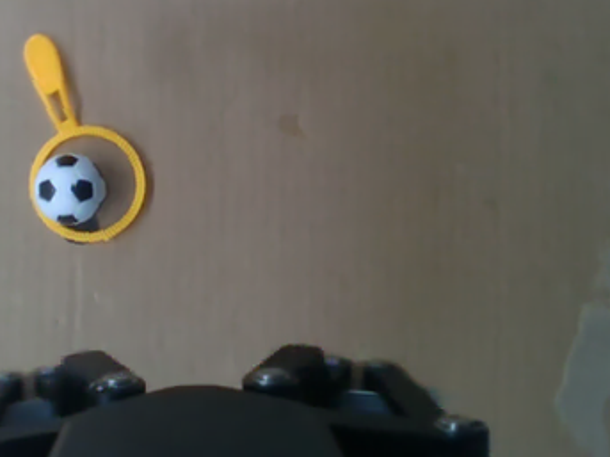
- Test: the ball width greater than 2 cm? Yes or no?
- yes
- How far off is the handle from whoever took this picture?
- approximately 41.5 cm
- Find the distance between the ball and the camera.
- approximately 38.4 cm
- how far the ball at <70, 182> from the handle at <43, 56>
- approximately 7.3 cm
